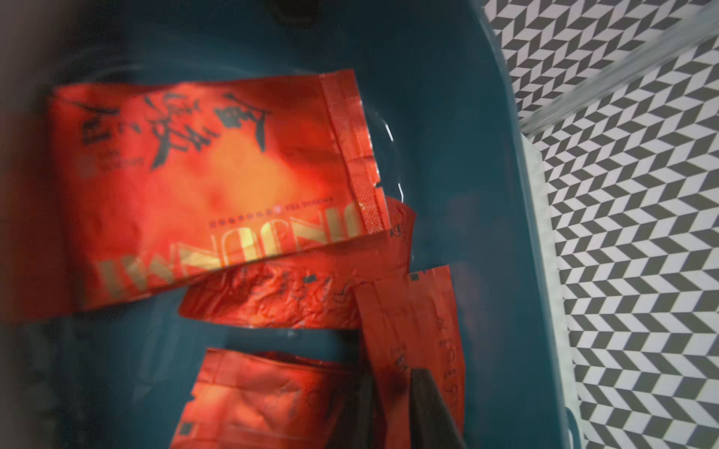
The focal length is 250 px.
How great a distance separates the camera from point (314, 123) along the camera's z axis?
95 mm

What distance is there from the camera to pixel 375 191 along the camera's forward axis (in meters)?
0.098

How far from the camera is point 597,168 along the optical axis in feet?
1.465

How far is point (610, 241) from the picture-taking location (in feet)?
1.344

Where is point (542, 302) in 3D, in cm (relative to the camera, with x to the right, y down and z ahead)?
(6.0, 2.3, 8.8)

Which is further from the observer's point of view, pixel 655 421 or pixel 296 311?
pixel 655 421

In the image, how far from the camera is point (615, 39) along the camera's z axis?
1.342 feet

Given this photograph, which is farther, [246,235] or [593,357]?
[593,357]

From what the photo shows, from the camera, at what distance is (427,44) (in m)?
0.099

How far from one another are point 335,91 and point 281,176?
3.8 centimetres

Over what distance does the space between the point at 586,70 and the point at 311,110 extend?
23.50 inches

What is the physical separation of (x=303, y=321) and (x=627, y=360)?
1.639 ft

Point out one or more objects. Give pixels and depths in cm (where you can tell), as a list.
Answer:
- storage box (447,116): 10.7 cm
- tea bag (422,318)

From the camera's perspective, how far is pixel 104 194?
0.072 meters

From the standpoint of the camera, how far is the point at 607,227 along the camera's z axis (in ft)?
1.366

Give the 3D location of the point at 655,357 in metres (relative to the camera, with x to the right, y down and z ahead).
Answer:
(0.391, 0.160, 0.343)

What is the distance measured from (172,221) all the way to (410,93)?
0.104 metres
